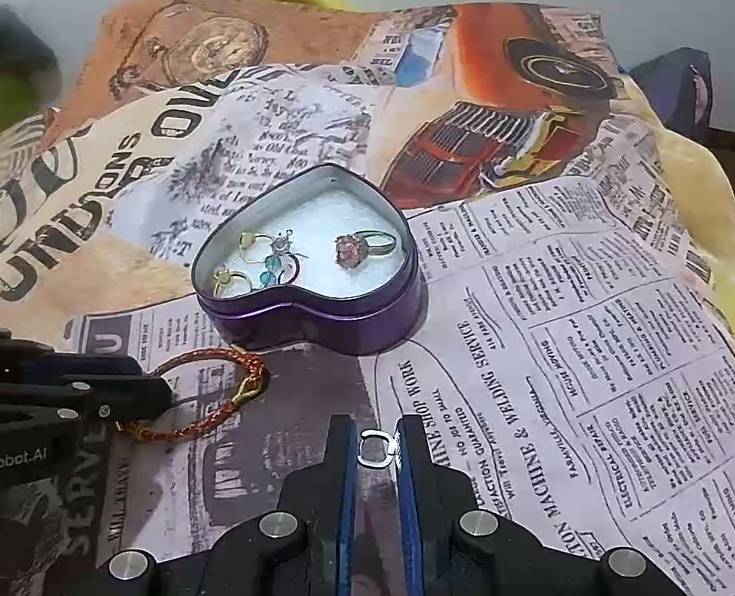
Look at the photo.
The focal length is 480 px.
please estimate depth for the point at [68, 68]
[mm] That's 1328 millimetres.
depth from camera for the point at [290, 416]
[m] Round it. About 0.18 metres.
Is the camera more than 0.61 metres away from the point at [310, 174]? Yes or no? No.
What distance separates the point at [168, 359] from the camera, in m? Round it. Somewhere near 0.21 metres.
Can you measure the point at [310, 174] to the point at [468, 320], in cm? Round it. roughly 11 centimetres
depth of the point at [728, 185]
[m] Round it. The depth is 0.35 metres.
